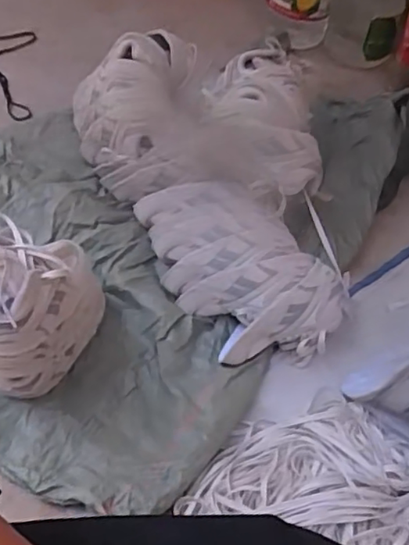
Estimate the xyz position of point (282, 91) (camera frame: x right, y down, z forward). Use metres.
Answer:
(0.125, -0.290, 0.969)

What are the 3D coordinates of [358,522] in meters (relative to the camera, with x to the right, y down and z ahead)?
(0.173, 0.281, 0.668)

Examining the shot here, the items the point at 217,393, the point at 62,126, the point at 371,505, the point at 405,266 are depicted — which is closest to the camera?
the point at 371,505

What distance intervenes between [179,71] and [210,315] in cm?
52.2

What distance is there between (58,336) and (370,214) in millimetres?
557

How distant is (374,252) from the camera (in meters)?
1.080

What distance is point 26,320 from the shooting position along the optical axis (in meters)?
0.699

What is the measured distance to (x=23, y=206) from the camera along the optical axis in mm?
995

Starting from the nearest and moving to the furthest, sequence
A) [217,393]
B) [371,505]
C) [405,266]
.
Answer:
[371,505] → [217,393] → [405,266]

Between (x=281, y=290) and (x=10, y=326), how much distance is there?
369 mm

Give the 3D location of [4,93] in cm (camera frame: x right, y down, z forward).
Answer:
(-43.4, -38.9, 132.0)

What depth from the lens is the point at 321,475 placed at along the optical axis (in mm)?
710

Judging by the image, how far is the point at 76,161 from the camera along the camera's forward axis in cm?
113.9

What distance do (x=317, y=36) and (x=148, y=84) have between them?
651mm

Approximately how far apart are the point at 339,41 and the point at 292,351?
0.932m

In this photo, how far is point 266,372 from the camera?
88.1cm

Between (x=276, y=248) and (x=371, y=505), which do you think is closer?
(x=371, y=505)

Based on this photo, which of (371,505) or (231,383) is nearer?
(371,505)

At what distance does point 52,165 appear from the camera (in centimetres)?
111.1

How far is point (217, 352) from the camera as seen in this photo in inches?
35.91

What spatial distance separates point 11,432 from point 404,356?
53.1cm

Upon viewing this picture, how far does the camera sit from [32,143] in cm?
114.9

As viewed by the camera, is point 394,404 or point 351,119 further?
point 351,119
